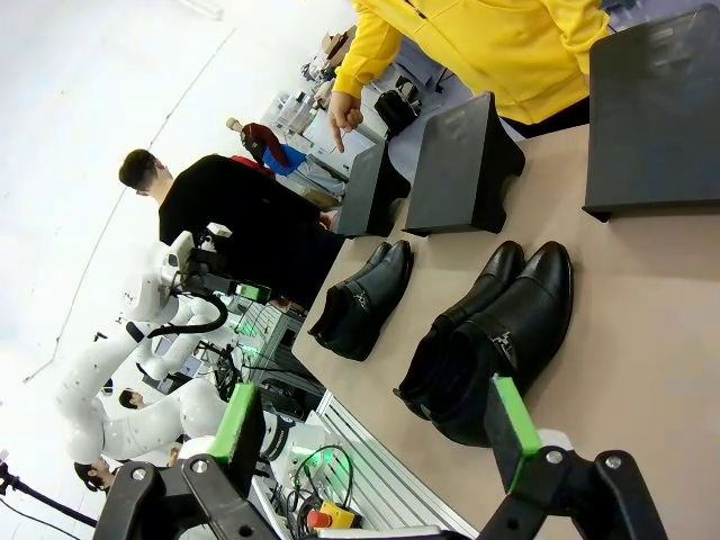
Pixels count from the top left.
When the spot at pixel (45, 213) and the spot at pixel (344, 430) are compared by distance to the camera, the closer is the spot at pixel (344, 430).
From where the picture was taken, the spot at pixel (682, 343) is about 0.30 m away.
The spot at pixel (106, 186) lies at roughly 4.04 m from the camera.
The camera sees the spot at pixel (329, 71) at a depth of 4.10 m.
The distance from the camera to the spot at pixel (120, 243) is 4.29 m.
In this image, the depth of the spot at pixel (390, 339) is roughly 0.77 m.
